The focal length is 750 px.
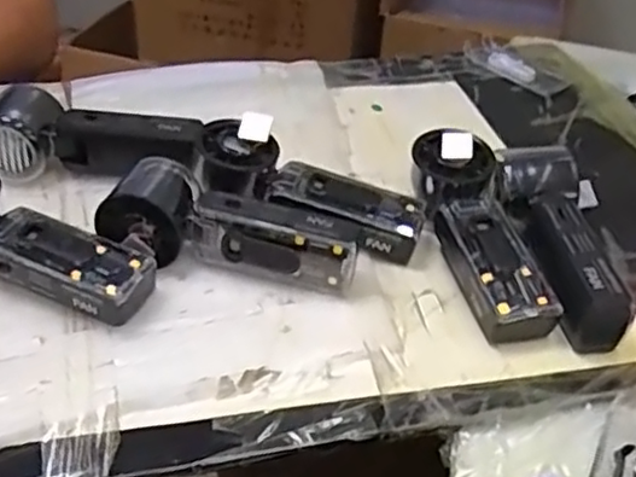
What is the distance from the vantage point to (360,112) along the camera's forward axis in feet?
2.284

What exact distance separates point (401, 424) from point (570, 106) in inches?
17.07

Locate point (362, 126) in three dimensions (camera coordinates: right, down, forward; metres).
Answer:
(0.040, -0.102, 0.680)

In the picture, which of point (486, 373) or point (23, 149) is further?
point (23, 149)

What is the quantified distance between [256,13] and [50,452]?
145.6 cm

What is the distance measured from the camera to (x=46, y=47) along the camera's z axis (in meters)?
0.763

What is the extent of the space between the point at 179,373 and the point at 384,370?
11.9 cm

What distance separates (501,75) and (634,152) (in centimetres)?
16.5

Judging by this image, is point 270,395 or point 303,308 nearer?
point 270,395

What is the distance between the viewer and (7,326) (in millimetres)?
444

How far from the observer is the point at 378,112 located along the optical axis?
2.290ft

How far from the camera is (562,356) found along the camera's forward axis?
1.507 feet

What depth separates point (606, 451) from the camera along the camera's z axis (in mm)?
407

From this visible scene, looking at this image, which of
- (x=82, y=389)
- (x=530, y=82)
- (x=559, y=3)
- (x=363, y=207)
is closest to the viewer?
(x=82, y=389)

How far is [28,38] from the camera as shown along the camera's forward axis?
0.722 metres

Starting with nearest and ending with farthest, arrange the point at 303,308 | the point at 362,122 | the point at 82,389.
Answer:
the point at 82,389
the point at 303,308
the point at 362,122

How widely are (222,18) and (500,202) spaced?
4.309 feet

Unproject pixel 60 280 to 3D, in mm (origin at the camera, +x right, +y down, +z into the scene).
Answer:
(-152, 25, 436)

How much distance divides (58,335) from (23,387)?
43mm

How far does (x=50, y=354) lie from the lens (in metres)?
0.430

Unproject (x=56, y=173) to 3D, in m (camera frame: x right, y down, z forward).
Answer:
(-0.200, -0.050, 0.565)

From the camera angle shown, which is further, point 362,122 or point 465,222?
point 362,122

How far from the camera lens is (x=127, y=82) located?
0.706m
